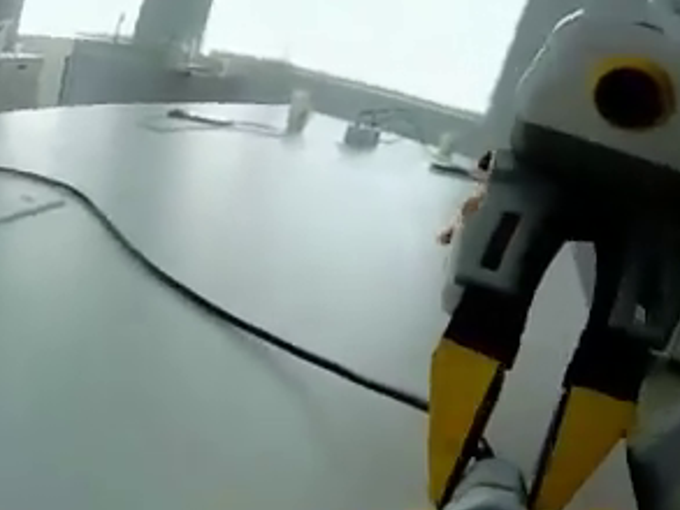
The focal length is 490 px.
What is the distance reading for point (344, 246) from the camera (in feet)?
1.806

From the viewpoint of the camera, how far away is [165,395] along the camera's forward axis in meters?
0.260

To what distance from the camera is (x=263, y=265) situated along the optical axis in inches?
17.86

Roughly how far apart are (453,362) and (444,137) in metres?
1.652

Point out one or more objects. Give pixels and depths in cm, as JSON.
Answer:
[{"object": "gland", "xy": [488, 508], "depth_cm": 10.8}]

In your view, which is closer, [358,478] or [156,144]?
[358,478]

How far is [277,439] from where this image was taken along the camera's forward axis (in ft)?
0.805

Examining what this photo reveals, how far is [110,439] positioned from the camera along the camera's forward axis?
0.711 ft

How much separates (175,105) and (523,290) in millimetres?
1424

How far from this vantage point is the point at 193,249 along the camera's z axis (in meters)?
0.455

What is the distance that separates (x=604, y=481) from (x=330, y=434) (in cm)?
16.6

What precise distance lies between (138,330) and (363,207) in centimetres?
46.8

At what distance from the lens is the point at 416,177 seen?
3.594ft

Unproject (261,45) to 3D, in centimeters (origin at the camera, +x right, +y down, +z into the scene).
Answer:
(-50.3, -116.0, 257.3)

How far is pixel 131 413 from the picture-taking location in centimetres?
23.8

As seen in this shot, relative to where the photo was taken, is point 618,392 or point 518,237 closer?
point 618,392

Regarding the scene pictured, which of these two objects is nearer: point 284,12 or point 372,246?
point 372,246

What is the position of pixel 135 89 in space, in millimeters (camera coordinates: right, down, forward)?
(-1178, -897, 2446)
